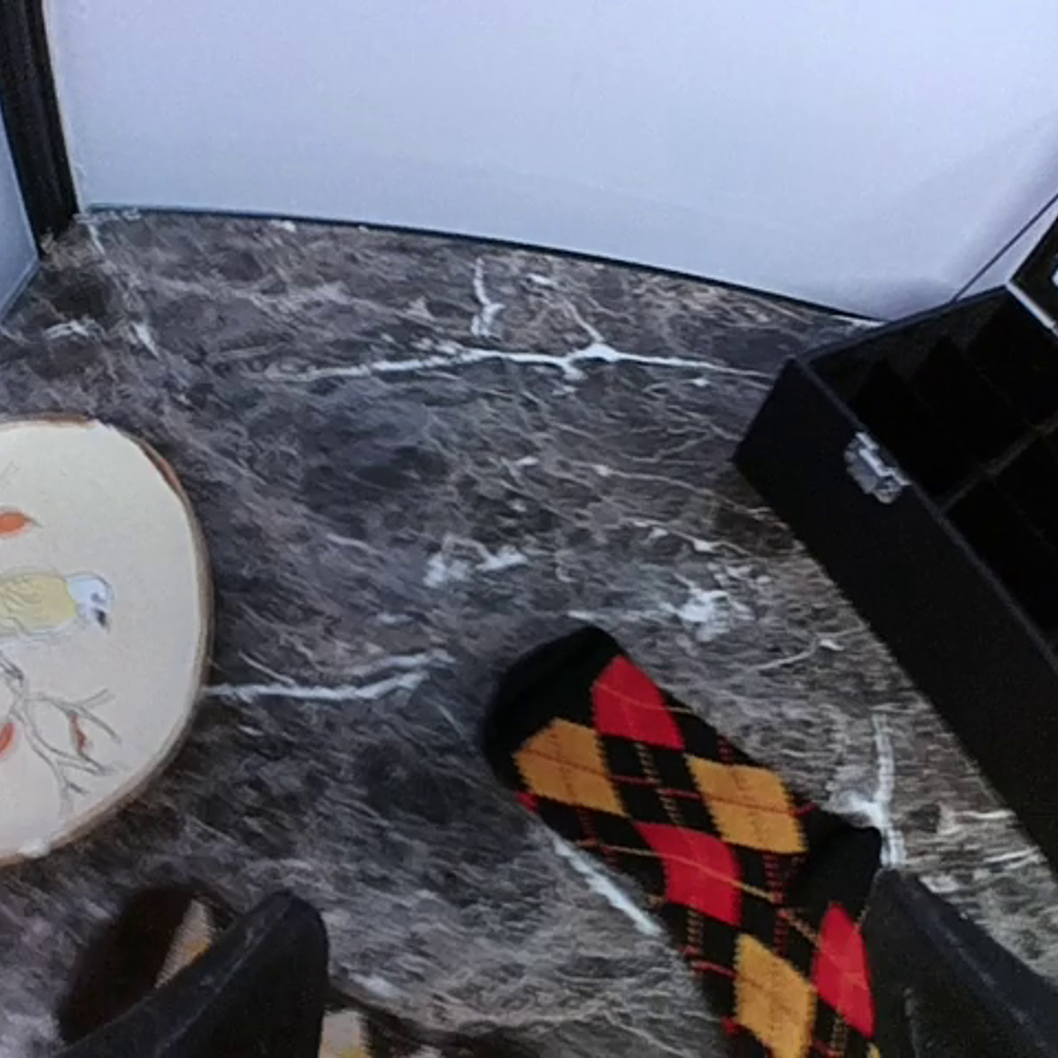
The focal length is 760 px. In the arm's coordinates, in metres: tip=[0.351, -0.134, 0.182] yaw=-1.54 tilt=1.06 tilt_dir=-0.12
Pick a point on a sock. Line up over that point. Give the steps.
Sock: at (757, 880)
Spot straight below the gripper: (468, 972)
Error right in the image ≈ 0.107 m
Error up in the image ≈ 0.035 m
Image right, in the arm's axes = (cos(yaw), sin(yaw)) = (cos(-1.54), sin(-1.54)) = (0.031, -1.000)
Image up, in the arm's axes = (-sin(yaw), cos(yaw)) = (1.000, 0.031)
Move = error right × image right + error up × image up = 0.107 × (0.031, -1.000) + 0.035 × (1.000, 0.031) = (0.038, -0.106) m
New position = tip + move = (0.351, -0.134) + (0.038, -0.106) = (0.389, -0.240) m
Distance to move = √(0.038² + (-0.106)²) = 0.113 m
Lined up to begin with (within 0.02 m)? 0.113 ≥ 0.02, so no
